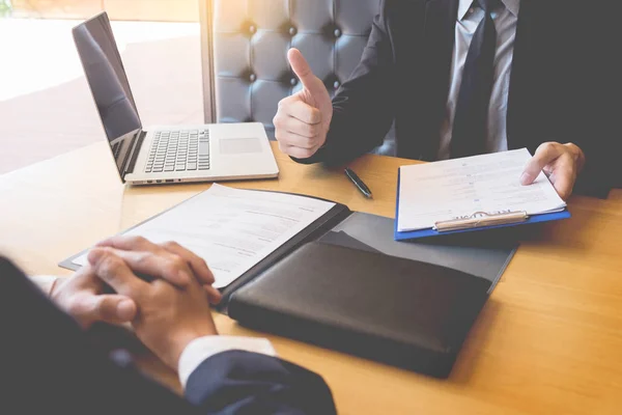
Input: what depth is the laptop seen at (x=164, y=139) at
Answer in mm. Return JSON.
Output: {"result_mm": 1382}
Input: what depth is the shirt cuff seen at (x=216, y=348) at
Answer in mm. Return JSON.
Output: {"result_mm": 800}
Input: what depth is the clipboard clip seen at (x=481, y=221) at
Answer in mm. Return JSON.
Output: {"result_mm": 1053}
